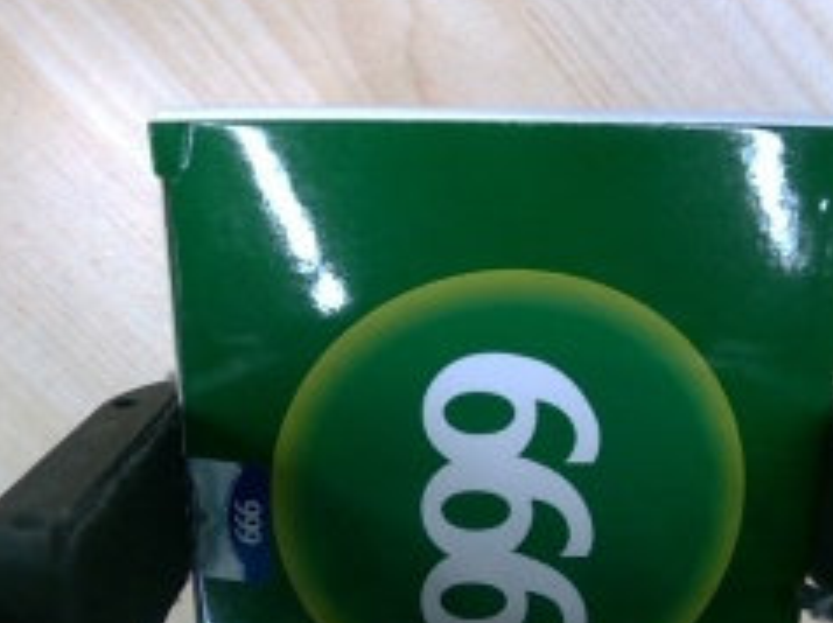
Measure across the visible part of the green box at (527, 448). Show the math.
Physical span ≈ 6.9 cm
Edges: (190, 448), (820, 448)
Span in the image = 820 - 190 = 630 px
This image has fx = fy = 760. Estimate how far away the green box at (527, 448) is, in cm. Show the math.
Distance = focal length × physical span / span in the image = 760 × 6.9 / 630 = 8.3 cm
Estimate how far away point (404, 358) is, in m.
0.081
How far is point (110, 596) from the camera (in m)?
0.071
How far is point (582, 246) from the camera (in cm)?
7.8
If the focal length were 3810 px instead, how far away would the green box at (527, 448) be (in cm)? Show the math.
Distance = focal length × physical span / span in the image = 3810 × 6.9 / 630 = 41.7 cm
